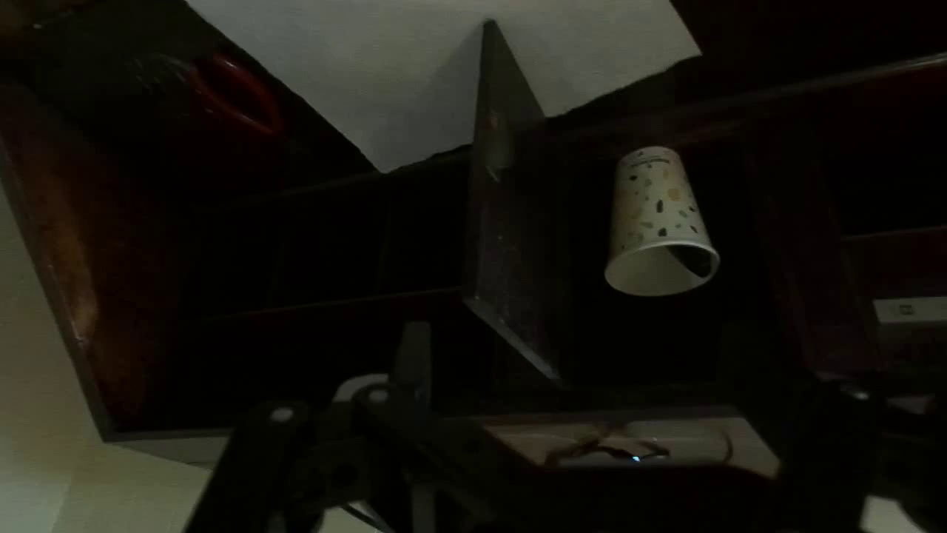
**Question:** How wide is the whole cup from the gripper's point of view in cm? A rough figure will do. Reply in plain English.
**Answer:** It measures about 7 centimeters.

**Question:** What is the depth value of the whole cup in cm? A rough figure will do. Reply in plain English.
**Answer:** Estimated at 43 centimeters.

